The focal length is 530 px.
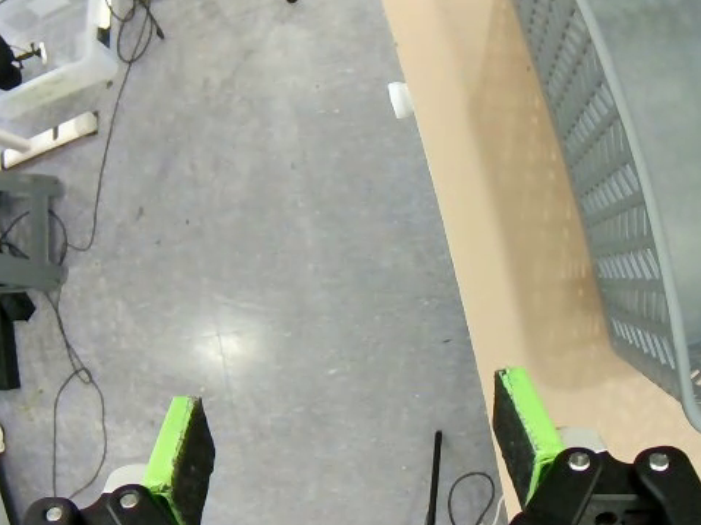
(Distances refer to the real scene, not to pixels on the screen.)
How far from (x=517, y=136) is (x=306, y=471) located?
110.8cm

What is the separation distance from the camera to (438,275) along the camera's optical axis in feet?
3.839

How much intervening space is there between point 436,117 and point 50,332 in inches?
57.71

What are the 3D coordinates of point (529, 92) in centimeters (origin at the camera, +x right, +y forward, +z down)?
(10.8, 29.6, -10.2)

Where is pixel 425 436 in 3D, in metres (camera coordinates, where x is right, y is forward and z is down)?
(0.170, 1.168, 0.402)

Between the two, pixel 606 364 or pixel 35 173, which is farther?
pixel 35 173

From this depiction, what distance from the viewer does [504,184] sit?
0.977 feet

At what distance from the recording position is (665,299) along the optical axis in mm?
164

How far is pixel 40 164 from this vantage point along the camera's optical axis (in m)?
1.416

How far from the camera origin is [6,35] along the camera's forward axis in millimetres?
1439

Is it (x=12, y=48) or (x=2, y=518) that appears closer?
(x=2, y=518)

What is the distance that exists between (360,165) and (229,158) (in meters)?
0.335

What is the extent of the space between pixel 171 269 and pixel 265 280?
0.260 m

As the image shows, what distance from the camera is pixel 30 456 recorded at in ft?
4.610

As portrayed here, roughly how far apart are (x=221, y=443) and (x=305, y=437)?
8.81 inches

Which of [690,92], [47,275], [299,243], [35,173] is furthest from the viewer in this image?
[35,173]

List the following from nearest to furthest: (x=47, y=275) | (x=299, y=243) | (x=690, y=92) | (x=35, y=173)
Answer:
(x=690, y=92)
(x=299, y=243)
(x=47, y=275)
(x=35, y=173)

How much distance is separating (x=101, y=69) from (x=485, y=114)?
1.371 metres

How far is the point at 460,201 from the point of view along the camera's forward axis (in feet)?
0.991

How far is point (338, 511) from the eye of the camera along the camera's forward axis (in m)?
1.199

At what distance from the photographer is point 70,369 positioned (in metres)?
1.369

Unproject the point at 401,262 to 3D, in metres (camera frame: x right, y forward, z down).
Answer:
(0.115, 1.186, 0.000)
